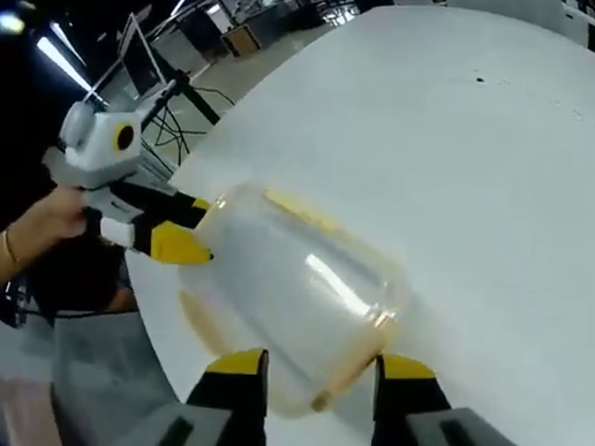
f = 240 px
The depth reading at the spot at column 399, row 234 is 19.5 centimetres.
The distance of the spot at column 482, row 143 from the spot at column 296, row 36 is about 430.7 centimetres.
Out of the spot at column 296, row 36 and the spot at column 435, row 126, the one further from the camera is the spot at column 296, row 36.
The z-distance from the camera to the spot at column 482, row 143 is 19.3 centimetres.
